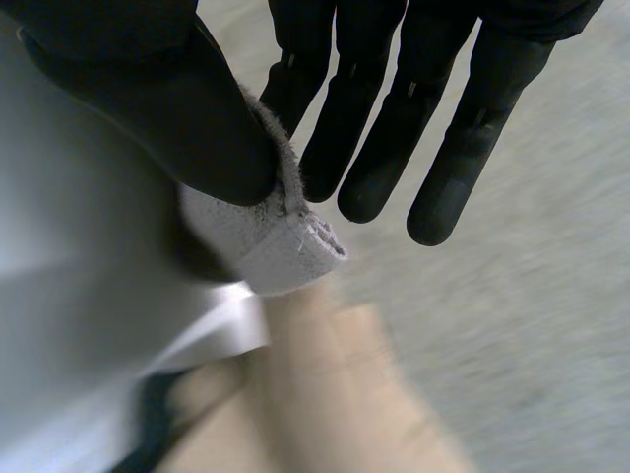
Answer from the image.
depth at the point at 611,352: 528 millimeters
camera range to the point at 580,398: 542 millimeters
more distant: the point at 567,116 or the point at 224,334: The point at 567,116
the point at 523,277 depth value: 541 millimeters
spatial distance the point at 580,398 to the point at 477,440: 155 millimeters
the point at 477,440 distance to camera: 576 millimeters
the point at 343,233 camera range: 584 millimeters
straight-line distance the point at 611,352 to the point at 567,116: 327 millimeters
